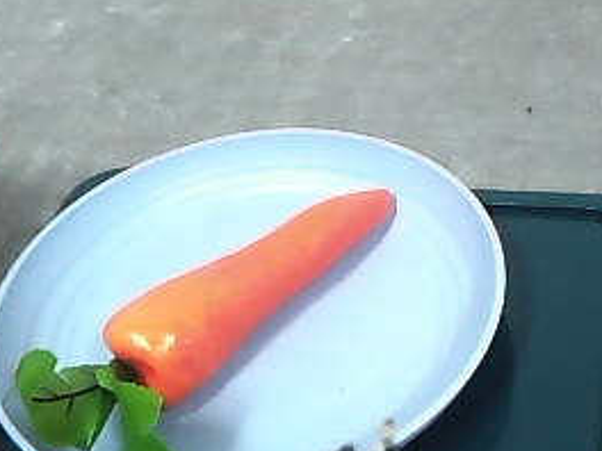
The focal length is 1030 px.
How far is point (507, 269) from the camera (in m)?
0.429
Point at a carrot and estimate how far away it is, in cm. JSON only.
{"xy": [179, 333], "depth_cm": 36.7}
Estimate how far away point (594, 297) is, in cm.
41.1
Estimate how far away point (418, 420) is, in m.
0.344
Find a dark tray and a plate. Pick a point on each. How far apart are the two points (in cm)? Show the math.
Dark tray: at (534, 449), depth ≈ 36.3 cm
Plate: at (386, 335), depth ≈ 40.3 cm
Difference across the image ≈ 6.4 cm
Depth difference = 40.3 − 36.3 = 4.0 cm
Distance = √(difference across the image² + depth difference²) = √(6.4² + 4.0²) = 7.5 cm
